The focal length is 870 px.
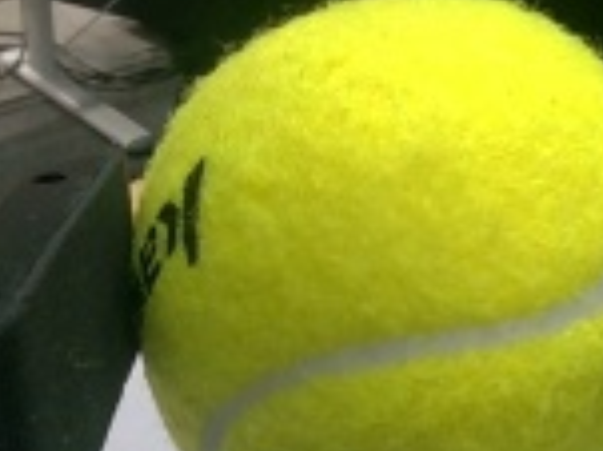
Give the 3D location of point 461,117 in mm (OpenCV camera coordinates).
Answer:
(16, -10, 85)

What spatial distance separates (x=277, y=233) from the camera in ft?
0.29

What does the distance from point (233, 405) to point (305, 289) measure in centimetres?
1.7

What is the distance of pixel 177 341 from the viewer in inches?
3.91

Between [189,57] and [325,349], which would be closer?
[325,349]

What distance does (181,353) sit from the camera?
9.8 centimetres

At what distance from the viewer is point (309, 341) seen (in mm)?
87

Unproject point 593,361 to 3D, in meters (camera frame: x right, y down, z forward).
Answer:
(0.030, 0.014, 0.085)

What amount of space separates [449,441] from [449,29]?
4.3cm

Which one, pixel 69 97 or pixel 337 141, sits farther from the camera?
pixel 69 97

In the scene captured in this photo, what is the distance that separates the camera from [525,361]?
3.28 inches

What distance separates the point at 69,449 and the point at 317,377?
2.7cm

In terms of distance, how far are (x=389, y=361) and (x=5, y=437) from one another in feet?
0.12

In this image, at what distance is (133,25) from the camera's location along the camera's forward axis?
240.1 centimetres

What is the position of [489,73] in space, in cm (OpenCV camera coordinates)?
(1.9, -1.5, 8.8)

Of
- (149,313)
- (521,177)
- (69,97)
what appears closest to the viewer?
(521,177)

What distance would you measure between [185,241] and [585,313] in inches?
1.71

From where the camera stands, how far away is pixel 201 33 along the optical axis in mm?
1991

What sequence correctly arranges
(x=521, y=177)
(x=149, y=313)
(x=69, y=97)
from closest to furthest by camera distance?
(x=521, y=177) < (x=149, y=313) < (x=69, y=97)

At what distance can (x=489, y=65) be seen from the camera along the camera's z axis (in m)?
0.09

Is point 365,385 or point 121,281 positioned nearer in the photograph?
point 365,385

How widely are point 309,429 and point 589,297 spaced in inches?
1.24

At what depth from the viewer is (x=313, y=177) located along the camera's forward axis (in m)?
0.09
